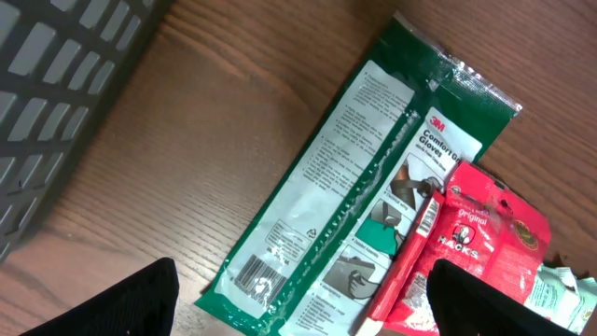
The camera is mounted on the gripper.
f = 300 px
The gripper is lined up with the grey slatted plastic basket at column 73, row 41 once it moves 12.1cm to the left and 6.3cm up.
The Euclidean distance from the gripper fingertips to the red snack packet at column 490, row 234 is 22.0cm.
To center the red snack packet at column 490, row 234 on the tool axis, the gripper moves 15.7cm to the right and 8.6cm down.
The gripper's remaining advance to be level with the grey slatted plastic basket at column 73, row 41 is 10.2cm.
